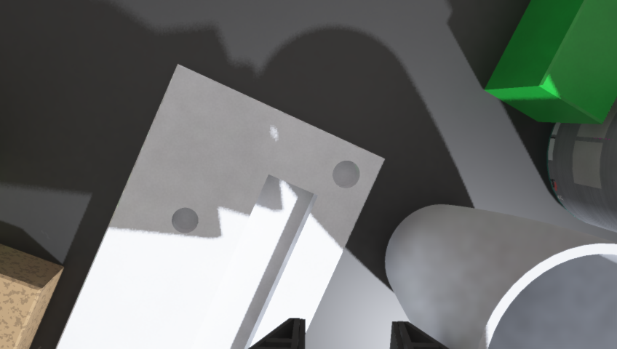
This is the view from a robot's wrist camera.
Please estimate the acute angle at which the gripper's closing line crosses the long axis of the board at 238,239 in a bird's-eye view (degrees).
67
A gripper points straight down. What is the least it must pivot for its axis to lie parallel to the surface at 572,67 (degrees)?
90
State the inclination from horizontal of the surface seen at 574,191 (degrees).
90
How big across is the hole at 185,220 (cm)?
1
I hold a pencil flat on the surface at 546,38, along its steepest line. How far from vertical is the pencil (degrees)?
0
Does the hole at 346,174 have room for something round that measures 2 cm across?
nope
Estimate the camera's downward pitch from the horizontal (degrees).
78
